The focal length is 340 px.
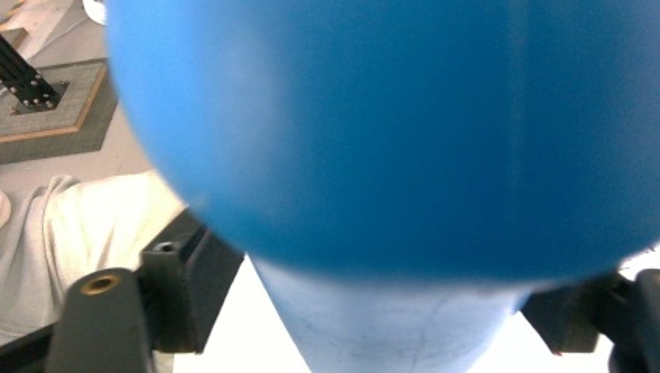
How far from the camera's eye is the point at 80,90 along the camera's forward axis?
138.4 centimetres

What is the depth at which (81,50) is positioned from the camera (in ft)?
5.248

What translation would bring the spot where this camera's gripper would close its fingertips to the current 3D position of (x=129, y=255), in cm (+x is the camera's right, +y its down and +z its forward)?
(-22.1, 6.8, 24.6)

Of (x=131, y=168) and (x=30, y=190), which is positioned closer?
(x=30, y=190)

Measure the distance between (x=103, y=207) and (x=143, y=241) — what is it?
5.7 cm

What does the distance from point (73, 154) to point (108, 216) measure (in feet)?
3.592

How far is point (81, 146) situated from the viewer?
122.5 cm

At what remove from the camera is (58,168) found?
1.171 metres

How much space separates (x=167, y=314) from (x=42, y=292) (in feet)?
1.170

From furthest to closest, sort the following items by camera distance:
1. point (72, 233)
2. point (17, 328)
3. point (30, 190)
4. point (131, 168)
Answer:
point (131, 168)
point (30, 190)
point (72, 233)
point (17, 328)

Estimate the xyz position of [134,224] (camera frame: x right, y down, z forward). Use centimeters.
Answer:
(-21.0, 4.2, 36.3)

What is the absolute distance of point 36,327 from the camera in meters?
0.305

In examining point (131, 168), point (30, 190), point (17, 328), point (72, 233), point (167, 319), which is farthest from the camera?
point (131, 168)

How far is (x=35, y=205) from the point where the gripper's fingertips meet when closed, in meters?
0.407

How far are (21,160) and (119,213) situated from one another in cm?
123.0

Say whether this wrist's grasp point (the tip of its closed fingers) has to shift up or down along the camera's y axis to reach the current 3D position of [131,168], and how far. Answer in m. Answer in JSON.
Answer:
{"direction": "up", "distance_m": 0.065}

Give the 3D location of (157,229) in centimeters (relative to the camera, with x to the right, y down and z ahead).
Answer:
(-18.7, 4.7, 36.7)

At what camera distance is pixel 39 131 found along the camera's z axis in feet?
4.131

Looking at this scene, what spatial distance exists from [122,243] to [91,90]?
4.418ft

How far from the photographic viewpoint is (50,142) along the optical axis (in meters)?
1.252

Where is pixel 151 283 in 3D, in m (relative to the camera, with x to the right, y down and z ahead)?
(-0.035, 0.020, 0.067)

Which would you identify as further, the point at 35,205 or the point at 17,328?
the point at 35,205

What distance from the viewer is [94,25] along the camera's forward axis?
1736mm

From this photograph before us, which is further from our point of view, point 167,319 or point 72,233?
point 72,233

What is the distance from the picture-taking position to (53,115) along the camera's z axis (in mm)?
1301

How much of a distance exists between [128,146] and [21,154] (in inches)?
16.00

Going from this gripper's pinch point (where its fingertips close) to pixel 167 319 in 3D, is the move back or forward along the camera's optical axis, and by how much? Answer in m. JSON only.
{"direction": "back", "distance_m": 0.043}
